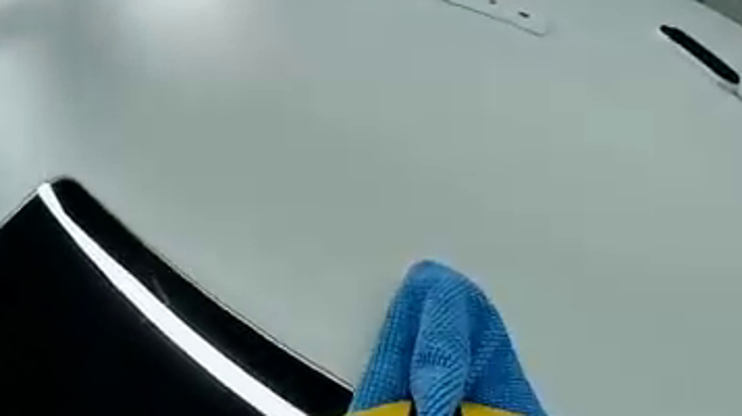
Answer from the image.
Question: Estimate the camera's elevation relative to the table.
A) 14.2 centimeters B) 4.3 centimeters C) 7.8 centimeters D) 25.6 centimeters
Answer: A)

